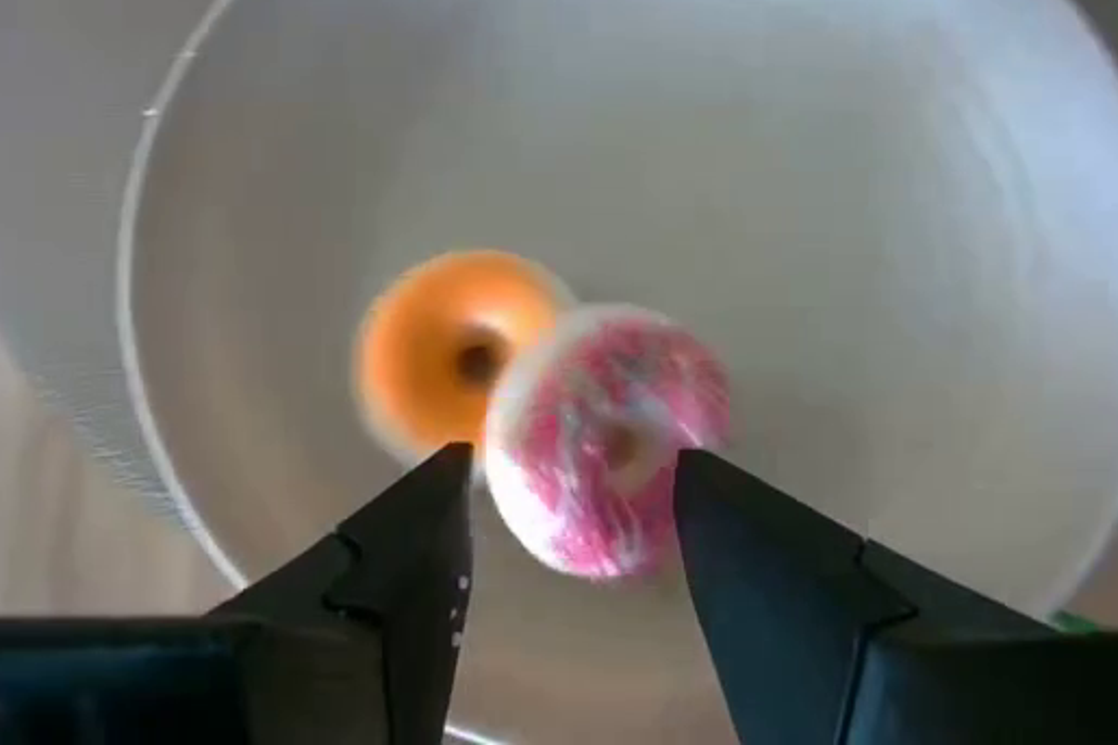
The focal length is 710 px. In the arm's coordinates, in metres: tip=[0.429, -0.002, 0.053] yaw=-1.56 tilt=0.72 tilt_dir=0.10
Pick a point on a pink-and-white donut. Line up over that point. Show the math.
Pink-and-white donut: pixel (611, 435)
Where the gripper would land: (591, 487)
Offset right in the image: about 0.003 m
Offset up in the image: about 0.009 m
Image right, in the arm's axes = (cos(yaw), sin(yaw)) = (cos(-1.56), sin(-1.56)) = (0.011, -1.000)
Image up, in the arm's axes = (-sin(yaw), cos(yaw)) = (1.000, 0.011)
Move = offset right * image right + offset up * image up = 0.003 * (0.011, -1.000) + 0.009 * (1.000, 0.011) = (0.009, -0.003) m
Target = tip + move = (0.429, -0.002) + (0.009, -0.003) = (0.438, -0.005) m
Distance to move = sqrt(0.009^2 + (-0.003)^2) = 0.009 m
Lined up to begin with (within 0.02 m)? 0.009 < 0.02, so yes
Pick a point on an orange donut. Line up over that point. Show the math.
Orange donut: pixel (448, 355)
Where the gripper would land: (591, 487)
Offset right in the image: about -0.028 m
Offset up in the image: about 0.030 m
Image right, in the arm's axes = (cos(yaw), sin(yaw)) = (cos(-1.56), sin(-1.56)) = (0.011, -1.000)
Image up, in the arm's axes = (-sin(yaw), cos(yaw)) = (1.000, 0.011)
Move = offset right * image right + offset up * image up = -0.028 * (0.011, -1.000) + 0.030 * (1.000, 0.011) = (0.030, 0.028) m
Target = tip + move = (0.429, -0.002) + (0.030, 0.028) = (0.459, 0.026) m
Distance to move = sqrt(0.030^2 + 0.028^2) = 0.041 m
Lined up to begin with (within 0.02 m)? 0.041 >= 0.02, so no
